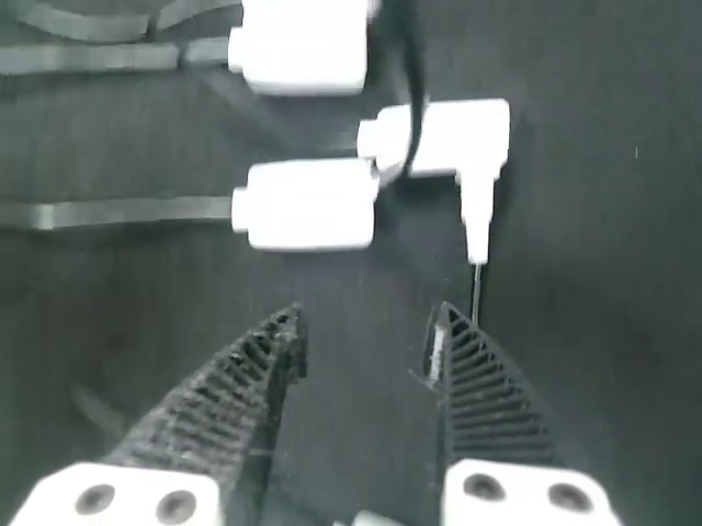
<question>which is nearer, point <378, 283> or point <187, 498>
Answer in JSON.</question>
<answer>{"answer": "point <187, 498>"}</answer>
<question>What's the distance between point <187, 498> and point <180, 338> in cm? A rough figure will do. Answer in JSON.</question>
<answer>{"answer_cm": 14}</answer>
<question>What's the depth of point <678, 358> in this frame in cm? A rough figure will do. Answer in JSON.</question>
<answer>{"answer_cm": 20}</answer>
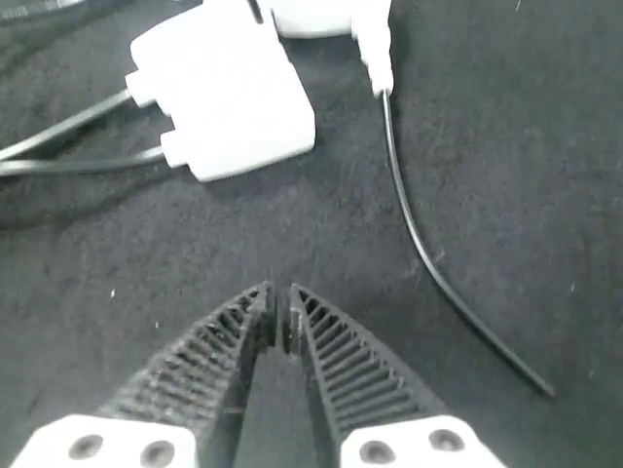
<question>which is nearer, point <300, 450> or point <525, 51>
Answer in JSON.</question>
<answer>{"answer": "point <300, 450>"}</answer>
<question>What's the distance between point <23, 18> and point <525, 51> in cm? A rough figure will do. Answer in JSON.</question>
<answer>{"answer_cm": 21}</answer>
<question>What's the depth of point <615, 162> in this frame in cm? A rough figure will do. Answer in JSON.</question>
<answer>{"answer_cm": 17}</answer>
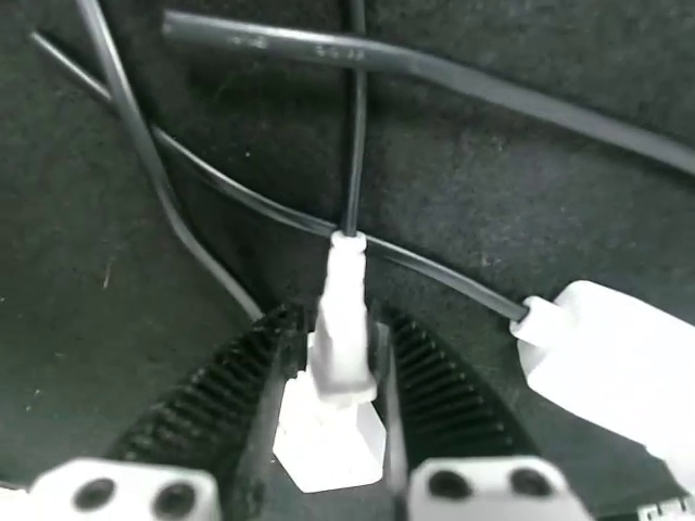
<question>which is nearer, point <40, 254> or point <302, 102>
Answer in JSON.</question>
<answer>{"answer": "point <302, 102>"}</answer>
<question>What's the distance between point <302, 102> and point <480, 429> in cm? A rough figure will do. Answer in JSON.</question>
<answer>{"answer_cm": 8}</answer>
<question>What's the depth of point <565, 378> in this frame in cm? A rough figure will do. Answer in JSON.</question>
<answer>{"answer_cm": 13}</answer>
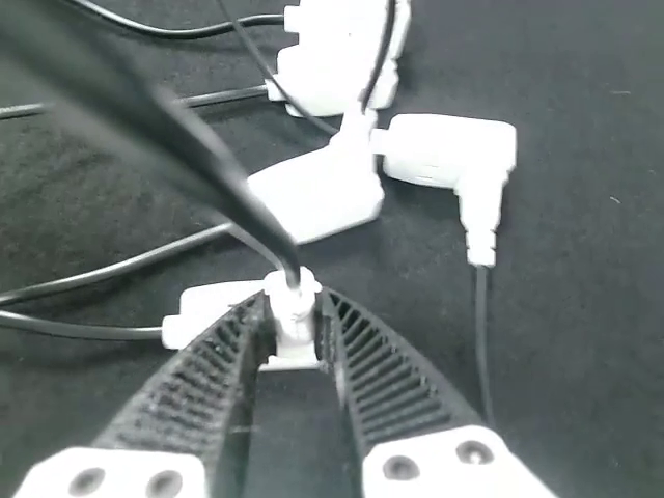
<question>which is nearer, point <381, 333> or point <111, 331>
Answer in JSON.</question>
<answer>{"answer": "point <381, 333>"}</answer>
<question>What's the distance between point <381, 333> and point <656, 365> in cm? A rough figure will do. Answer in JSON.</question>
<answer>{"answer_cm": 14}</answer>
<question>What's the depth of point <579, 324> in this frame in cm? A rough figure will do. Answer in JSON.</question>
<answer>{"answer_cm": 19}</answer>
